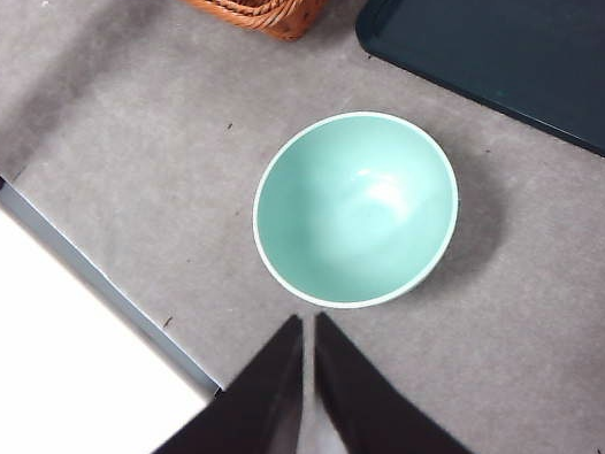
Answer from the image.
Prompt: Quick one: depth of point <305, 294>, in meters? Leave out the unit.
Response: 0.295

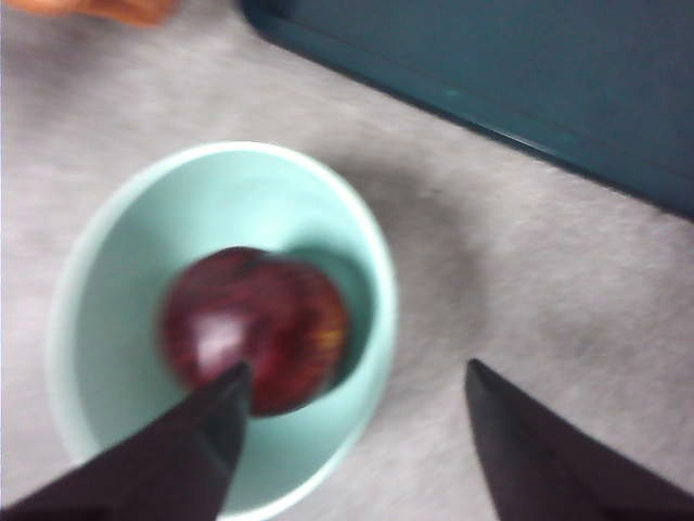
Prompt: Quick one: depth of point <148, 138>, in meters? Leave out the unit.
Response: 0.252

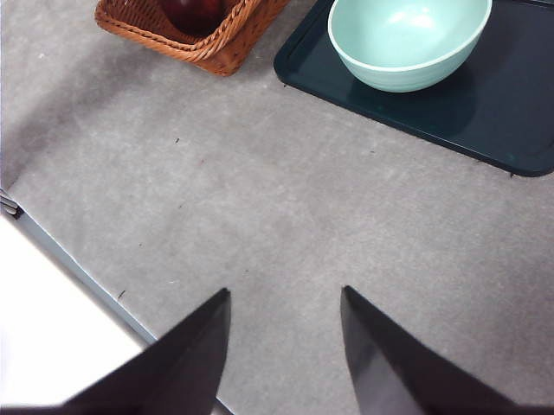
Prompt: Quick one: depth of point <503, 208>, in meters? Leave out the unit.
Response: 0.278

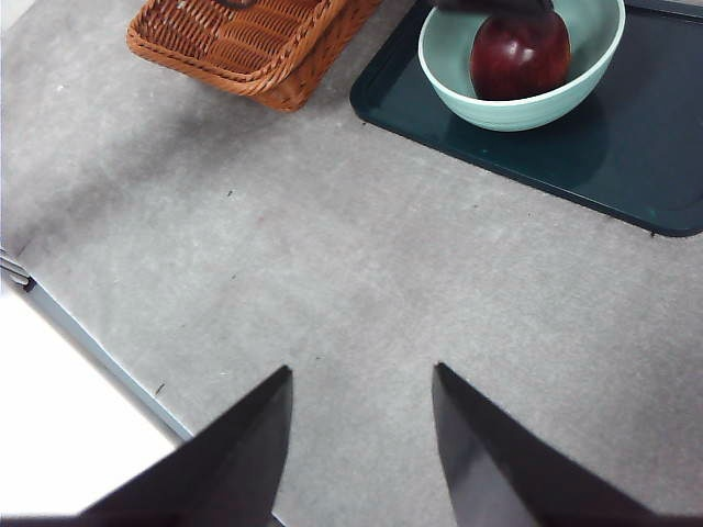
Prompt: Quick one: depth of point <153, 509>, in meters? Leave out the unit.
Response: 0.067

